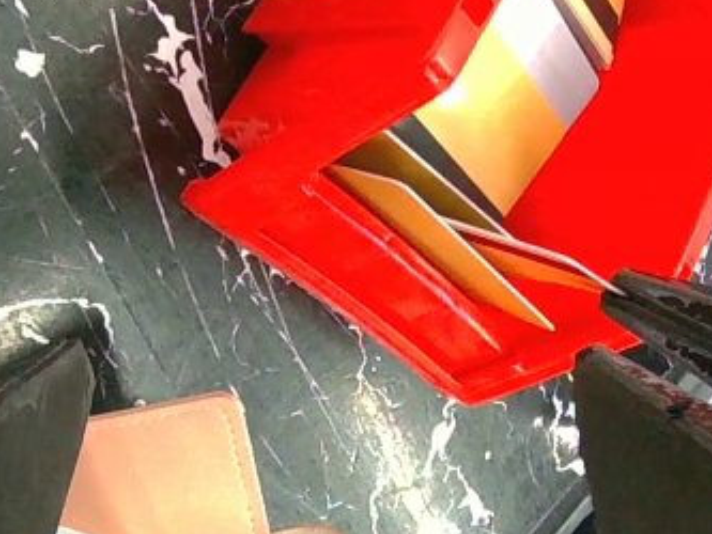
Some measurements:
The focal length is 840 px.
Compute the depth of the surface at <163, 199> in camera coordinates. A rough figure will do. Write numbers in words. Two hundred fourteen millimetres.
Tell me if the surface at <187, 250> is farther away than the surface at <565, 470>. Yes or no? No.
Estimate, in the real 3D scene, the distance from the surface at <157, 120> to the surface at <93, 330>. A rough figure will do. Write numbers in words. Fifty-five millimetres.
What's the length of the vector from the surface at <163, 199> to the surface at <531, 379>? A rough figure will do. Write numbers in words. One hundred eighteen millimetres.
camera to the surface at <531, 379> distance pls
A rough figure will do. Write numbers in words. Two hundred forty-seven millimetres.
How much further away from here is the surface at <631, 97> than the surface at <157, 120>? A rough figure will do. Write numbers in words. Fifty-eight millimetres.
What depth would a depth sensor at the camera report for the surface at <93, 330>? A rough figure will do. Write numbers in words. Two hundred eight millimetres.
